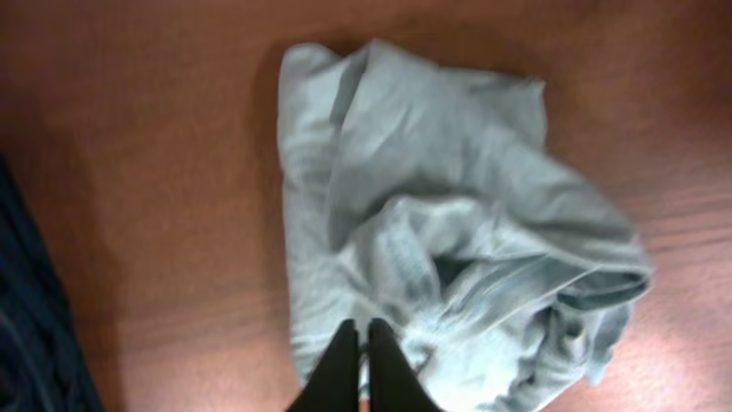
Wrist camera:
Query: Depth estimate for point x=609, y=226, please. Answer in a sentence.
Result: The estimated depth of point x=609, y=226 from the camera is 7.2 inches.
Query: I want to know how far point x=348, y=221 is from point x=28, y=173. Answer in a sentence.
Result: From point x=348, y=221 to point x=28, y=173 it is 9.2 inches.
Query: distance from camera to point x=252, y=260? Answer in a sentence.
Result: The camera is separated from point x=252, y=260 by 9.9 inches.
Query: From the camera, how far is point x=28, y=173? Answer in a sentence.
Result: Looking through the camera, point x=28, y=173 is about 10.1 inches away.
